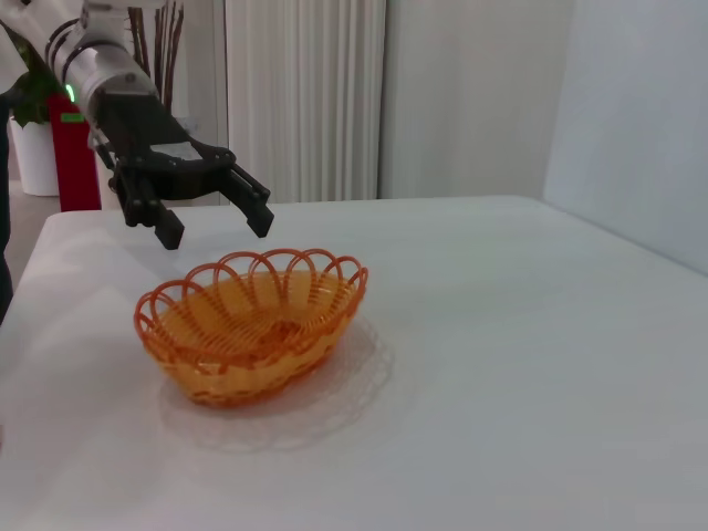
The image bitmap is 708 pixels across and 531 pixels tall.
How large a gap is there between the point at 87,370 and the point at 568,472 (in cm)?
28.7

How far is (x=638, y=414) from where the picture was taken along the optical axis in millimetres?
390

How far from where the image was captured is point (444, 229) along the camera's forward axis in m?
0.746

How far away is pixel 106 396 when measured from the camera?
390mm

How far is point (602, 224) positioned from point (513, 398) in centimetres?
43.7

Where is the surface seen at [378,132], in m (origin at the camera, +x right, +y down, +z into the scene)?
(0.048, -0.363, 1.806)

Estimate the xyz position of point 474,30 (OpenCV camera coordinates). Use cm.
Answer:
(19.6, -41.0, 117.0)

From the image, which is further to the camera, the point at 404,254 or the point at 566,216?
the point at 566,216

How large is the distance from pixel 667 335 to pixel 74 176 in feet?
9.347

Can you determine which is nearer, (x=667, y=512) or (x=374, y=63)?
(x=667, y=512)

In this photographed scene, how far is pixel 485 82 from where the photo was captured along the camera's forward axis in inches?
44.48

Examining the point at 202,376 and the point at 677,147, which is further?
the point at 677,147

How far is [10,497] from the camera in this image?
30.5cm

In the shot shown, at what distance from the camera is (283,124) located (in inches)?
70.68

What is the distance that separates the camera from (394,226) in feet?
2.458

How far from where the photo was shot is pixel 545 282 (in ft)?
1.945

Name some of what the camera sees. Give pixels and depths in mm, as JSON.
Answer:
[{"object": "pale curtain", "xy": [304, 99], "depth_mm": 1768}]

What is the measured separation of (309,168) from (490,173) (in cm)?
82.6
